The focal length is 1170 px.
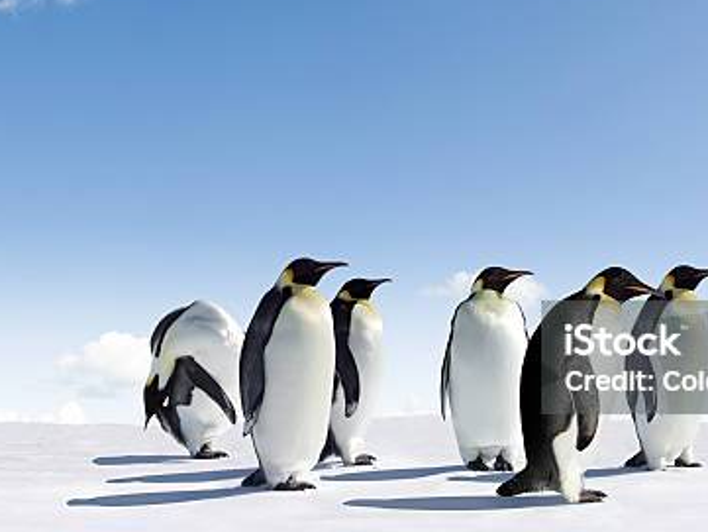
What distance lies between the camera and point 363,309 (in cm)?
951

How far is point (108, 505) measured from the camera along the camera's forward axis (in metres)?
7.34

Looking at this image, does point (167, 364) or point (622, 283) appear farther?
point (167, 364)

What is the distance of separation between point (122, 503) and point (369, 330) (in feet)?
9.26

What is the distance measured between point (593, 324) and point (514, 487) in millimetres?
1274

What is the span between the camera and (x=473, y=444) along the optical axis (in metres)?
9.01

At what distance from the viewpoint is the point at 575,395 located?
22.5ft

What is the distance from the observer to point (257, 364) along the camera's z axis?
7783 millimetres

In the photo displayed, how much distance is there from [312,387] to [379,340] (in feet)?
6.33

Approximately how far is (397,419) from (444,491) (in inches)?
331

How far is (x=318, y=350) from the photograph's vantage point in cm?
783

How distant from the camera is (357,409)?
9659 mm

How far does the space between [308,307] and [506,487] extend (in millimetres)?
1783

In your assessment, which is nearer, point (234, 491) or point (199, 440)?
point (234, 491)

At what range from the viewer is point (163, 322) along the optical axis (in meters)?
10.8

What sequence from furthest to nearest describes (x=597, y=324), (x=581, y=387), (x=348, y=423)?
(x=348, y=423) > (x=597, y=324) > (x=581, y=387)

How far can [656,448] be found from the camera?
9116 mm

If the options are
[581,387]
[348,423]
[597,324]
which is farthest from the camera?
[348,423]

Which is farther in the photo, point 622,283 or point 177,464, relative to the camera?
point 177,464

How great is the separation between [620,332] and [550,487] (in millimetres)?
1904

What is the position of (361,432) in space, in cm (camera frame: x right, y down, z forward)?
(7, 139, 978)

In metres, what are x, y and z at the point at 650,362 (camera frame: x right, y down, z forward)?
(2.29, 0.74, 8.92)

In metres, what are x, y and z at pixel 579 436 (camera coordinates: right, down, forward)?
(1.33, 1.01, 6.85)
